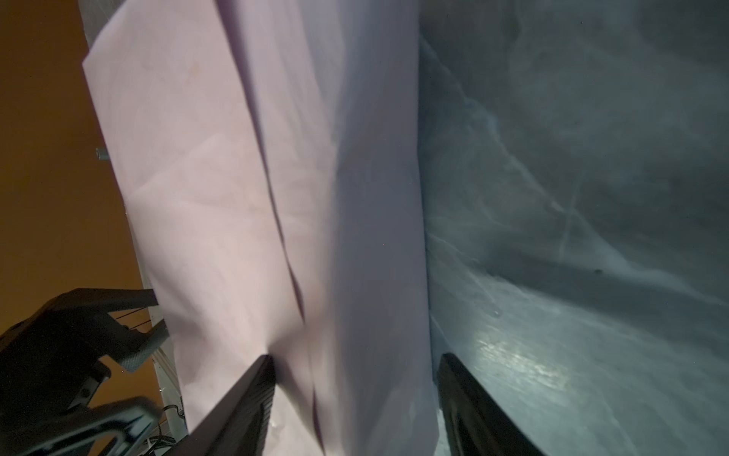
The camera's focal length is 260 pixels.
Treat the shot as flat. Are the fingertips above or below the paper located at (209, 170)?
The fingertips appear below the paper located at (209, 170) in the shot.
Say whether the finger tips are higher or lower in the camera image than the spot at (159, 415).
The finger tips are higher in the camera image.
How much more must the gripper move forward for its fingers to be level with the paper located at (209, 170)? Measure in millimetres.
Around 17 millimetres forward.
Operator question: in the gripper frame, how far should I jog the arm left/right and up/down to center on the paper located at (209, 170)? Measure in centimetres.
Go 4.4 centimetres to the left and 6.5 centimetres up.
